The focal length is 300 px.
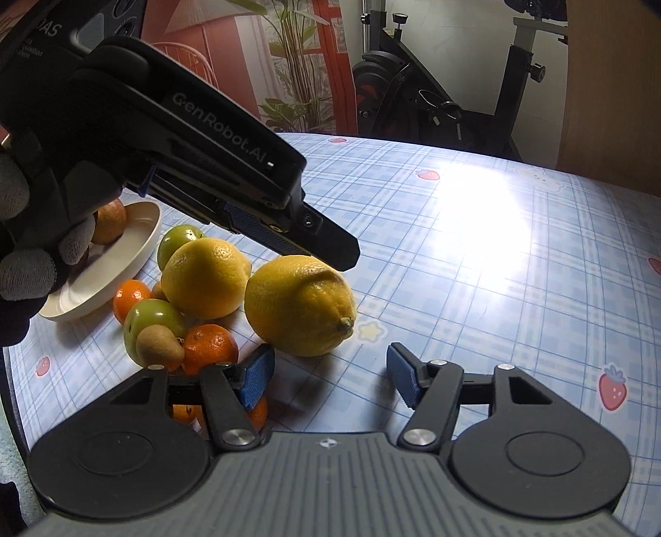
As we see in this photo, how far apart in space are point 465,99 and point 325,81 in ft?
1.87

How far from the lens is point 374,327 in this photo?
0.625 ft

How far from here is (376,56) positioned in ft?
3.08

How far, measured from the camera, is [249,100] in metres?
0.88

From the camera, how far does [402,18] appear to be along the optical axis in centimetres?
75.9

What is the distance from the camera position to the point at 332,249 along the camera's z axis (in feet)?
0.43

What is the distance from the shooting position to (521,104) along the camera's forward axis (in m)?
0.83

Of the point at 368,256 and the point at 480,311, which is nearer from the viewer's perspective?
the point at 480,311

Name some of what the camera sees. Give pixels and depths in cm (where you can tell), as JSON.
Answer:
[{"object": "small brown kiwi-like fruit", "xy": [159, 347], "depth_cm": 13.4}, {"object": "reddish-brown fruit", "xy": [109, 221], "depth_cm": 29.3}, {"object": "cream plate", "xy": [124, 256]}, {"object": "lemon", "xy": [205, 279], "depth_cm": 17.4}, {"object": "counter", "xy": [475, 256], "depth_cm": 21.7}]

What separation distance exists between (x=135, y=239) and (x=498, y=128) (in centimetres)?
91.2

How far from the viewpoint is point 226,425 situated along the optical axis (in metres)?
0.06

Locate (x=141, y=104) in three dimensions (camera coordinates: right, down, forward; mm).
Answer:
(-53, -48, 67)

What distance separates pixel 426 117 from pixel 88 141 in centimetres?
110.6

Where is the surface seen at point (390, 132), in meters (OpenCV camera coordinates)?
(0.251, -0.551, 1.123)

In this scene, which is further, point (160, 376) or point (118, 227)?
point (118, 227)

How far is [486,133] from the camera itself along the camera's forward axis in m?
0.77

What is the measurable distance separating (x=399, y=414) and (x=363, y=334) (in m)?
0.06

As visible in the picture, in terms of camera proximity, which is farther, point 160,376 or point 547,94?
point 547,94
